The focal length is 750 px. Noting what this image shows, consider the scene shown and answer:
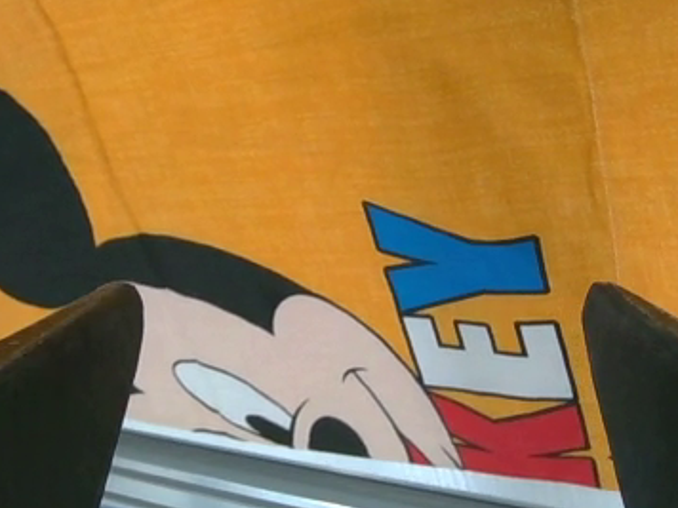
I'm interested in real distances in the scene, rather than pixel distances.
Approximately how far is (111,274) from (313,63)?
0.646ft

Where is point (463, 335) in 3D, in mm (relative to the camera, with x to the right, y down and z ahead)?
(54, 35, 326)

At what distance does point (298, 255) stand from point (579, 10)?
172mm

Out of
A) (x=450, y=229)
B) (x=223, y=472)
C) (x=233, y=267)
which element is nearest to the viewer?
(x=450, y=229)

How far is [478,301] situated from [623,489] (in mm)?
184

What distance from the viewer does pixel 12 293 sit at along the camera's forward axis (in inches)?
18.96

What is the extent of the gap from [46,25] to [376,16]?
169mm

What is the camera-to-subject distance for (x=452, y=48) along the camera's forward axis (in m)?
0.256

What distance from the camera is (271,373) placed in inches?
15.91

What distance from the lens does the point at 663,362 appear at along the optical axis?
109 millimetres

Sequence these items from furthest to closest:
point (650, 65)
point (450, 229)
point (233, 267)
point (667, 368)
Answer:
point (233, 267)
point (450, 229)
point (650, 65)
point (667, 368)

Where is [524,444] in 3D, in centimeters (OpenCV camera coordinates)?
(8.5, 8.7, 34.5)

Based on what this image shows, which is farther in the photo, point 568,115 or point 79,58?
point 79,58

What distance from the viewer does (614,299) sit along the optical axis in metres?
0.132

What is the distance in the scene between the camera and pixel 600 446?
32.6 cm

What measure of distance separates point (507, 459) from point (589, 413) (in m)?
0.054

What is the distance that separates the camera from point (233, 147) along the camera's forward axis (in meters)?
0.330

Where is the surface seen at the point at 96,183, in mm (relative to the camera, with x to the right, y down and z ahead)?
(-123, -36, 385)

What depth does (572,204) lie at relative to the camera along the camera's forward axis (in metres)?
0.268

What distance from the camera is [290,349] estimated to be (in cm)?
38.6

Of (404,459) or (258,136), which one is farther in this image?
(404,459)

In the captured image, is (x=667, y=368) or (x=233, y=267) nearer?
(x=667, y=368)

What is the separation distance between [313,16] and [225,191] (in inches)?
4.04
